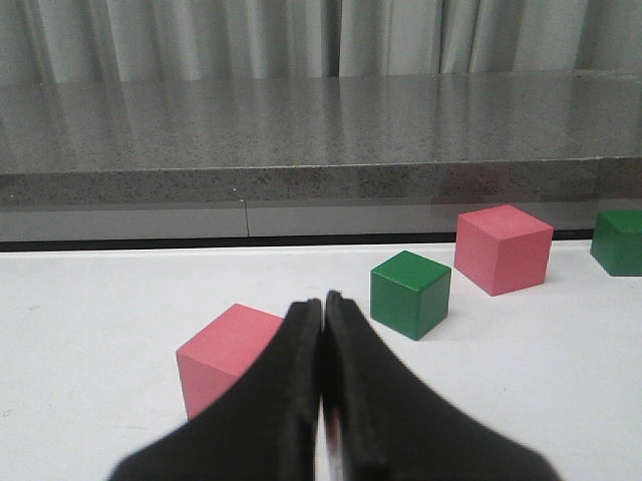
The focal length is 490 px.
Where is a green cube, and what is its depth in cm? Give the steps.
Pixel: (408, 285)
Opposite edges: (371, 280), (448, 309)
Apparent size = √((448 − 371)² + (309 − 280)²) = 82 px
Real size ≈ 7.2 cm
Depth = focal length × real size / apparent size = 490 × 7.2 / 82 = 43.0 cm
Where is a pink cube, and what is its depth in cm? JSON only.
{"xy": [503, 248], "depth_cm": 44.0}
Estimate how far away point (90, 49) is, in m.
1.132
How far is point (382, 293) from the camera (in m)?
0.414
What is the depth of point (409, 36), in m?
1.081
